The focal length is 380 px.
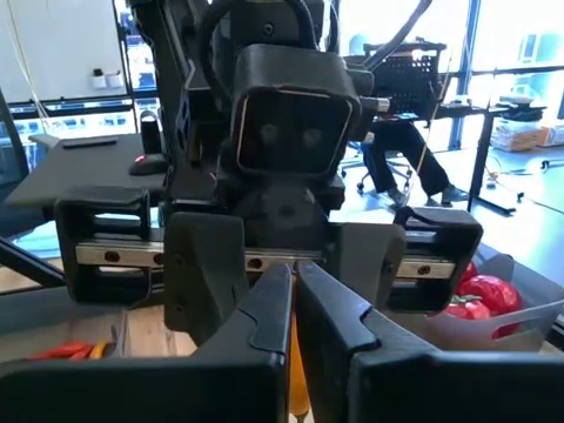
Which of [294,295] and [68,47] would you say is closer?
[294,295]

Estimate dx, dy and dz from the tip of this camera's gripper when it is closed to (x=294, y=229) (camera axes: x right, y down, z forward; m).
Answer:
(0.000, -0.011, 0.061)

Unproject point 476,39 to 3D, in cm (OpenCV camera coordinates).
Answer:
(207.9, -184.8, 418.1)

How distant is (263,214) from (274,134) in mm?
35

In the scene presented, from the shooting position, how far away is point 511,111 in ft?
8.568

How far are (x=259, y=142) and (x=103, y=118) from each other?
3.004 metres

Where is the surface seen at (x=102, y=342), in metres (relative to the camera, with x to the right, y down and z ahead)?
(-0.209, 0.153, 0.432)

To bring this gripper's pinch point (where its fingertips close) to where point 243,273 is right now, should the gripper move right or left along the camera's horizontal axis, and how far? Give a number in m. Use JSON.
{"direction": "left", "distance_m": 0.019}

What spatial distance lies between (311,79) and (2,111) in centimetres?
236.1

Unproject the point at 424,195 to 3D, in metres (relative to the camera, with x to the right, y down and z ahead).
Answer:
(1.192, -0.133, 3.267)

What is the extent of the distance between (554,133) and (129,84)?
4478mm

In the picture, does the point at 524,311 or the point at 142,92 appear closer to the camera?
the point at 524,311

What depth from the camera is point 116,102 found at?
9.088 ft

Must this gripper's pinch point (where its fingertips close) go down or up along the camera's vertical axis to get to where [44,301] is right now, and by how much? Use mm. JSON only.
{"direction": "down", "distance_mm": 83}

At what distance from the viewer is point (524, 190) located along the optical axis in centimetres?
334.1

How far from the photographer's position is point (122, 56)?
2.657 m

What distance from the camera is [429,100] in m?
2.285

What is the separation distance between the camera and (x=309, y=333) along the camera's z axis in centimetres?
8.5

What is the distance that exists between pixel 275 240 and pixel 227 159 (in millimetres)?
42

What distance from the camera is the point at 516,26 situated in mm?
4266

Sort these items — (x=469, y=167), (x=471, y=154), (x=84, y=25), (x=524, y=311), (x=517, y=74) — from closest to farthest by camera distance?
(x=524, y=311)
(x=84, y=25)
(x=469, y=167)
(x=471, y=154)
(x=517, y=74)

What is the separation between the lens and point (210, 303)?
139mm

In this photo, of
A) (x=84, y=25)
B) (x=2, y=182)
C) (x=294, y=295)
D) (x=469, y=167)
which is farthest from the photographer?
(x=469, y=167)

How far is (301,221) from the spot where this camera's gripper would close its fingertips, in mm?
63

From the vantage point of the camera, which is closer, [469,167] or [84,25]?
[84,25]

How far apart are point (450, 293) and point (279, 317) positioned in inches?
5.79

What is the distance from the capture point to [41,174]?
874 millimetres
